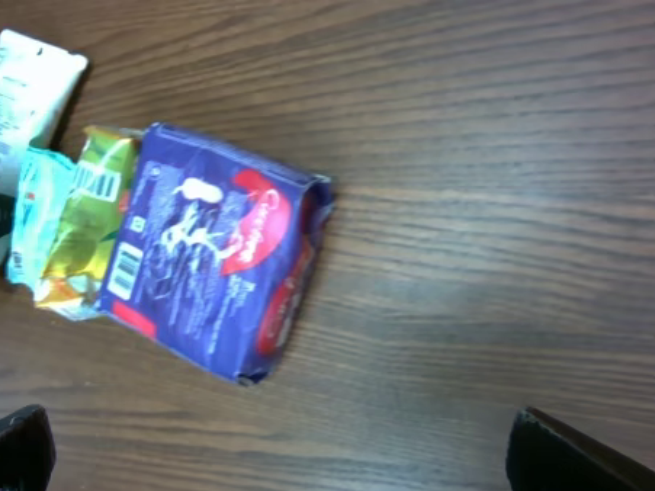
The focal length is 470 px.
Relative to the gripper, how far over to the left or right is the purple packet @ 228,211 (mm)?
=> Left: 28 mm
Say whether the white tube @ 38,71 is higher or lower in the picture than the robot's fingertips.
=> Higher
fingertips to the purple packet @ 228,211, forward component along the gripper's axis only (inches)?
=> 7.0 in
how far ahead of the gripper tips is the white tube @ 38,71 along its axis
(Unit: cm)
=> 32.5 cm
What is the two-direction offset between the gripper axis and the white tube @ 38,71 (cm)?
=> Left: 19.1 cm, then up: 5.2 cm
